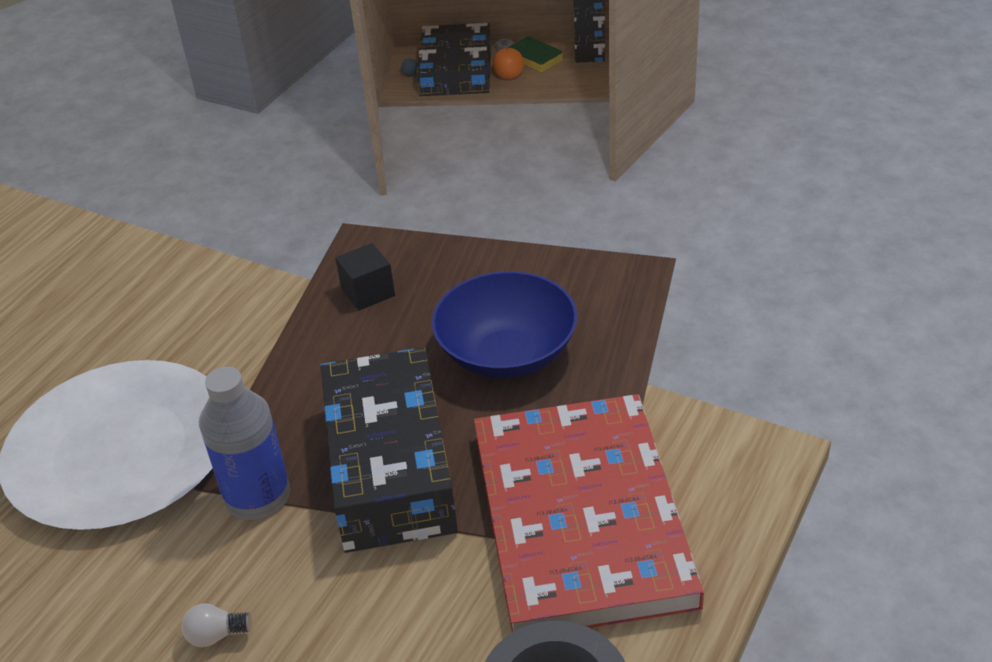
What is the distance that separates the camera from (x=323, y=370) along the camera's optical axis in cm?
115.4

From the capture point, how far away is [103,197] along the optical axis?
8.532ft

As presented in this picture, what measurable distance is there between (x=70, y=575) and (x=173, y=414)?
193mm

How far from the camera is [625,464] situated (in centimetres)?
109.2

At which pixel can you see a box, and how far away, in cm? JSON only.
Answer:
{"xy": [386, 451], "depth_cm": 107.2}

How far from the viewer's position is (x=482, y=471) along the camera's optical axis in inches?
44.39

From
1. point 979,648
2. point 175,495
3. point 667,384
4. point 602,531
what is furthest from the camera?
point 667,384

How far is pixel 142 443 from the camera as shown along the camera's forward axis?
1.177 metres

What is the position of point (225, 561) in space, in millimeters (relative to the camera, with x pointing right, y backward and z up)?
(-235, -1073, -200)

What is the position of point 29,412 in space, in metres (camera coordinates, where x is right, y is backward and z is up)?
(-0.453, -1.200, -0.079)

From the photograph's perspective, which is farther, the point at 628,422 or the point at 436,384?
the point at 436,384

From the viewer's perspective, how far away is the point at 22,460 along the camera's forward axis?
1.159 meters

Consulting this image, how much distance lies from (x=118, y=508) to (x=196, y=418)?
12.2 centimetres

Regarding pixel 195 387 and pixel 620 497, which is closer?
pixel 620 497

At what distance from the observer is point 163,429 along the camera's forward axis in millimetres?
1189

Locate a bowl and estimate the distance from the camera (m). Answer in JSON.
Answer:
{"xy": [504, 323], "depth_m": 1.270}

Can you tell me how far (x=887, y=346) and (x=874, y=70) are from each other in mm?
918

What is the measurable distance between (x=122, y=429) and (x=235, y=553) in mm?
202

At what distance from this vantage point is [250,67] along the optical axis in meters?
2.732
